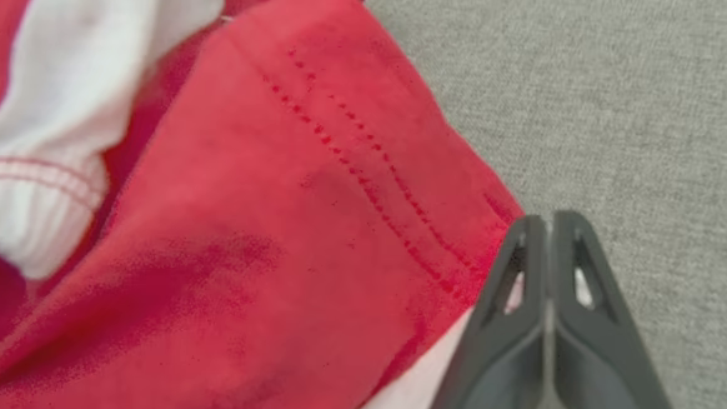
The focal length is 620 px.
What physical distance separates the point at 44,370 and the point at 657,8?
17.7cm

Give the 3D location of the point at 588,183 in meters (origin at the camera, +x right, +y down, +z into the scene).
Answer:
(0.053, -0.005, 0.141)

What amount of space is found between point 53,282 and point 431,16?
133 millimetres

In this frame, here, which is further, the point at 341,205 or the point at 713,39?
the point at 713,39

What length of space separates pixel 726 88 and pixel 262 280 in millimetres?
125

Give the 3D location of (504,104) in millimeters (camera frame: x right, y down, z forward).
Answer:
(38, -27, 165)

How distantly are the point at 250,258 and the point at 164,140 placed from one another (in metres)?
0.026

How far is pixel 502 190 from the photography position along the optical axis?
5.07 inches

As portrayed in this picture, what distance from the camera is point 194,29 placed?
0.468ft

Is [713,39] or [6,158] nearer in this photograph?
[6,158]

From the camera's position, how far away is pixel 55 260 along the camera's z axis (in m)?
0.116

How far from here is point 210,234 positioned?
110 mm

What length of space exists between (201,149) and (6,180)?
0.029 m

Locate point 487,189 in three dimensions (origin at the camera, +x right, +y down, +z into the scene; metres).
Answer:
(0.026, -0.003, 0.129)

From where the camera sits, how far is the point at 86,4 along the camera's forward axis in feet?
0.420

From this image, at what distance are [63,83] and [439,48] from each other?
102 millimetres

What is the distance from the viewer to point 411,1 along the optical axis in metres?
0.209

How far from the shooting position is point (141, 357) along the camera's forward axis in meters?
0.113

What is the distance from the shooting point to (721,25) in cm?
16.4

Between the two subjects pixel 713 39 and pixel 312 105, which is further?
pixel 713 39

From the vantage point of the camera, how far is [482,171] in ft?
0.431
